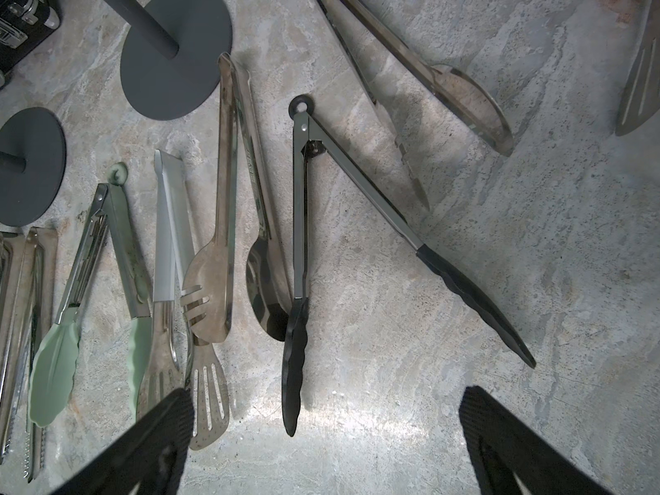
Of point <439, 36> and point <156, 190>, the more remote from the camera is point <156, 190>.
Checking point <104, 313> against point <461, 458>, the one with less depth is point <461, 458>.
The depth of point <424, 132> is 8.8in.
